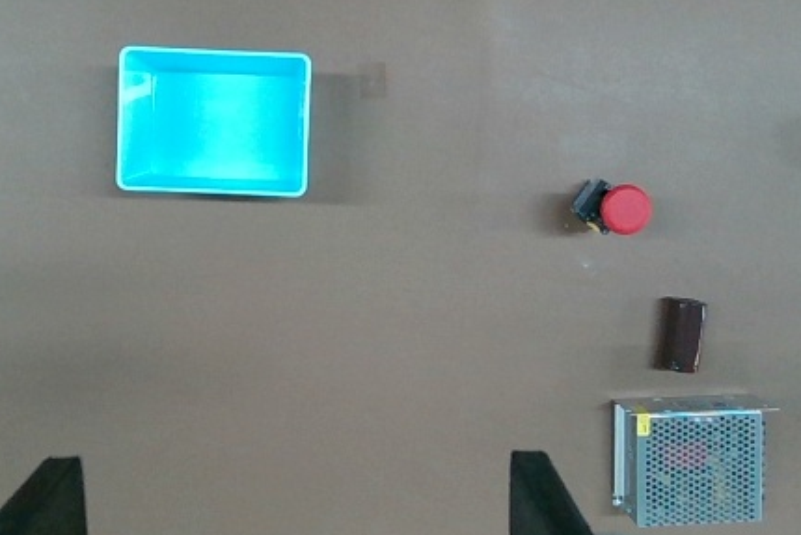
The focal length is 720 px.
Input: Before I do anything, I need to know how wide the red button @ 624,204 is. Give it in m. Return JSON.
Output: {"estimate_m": 0.038}
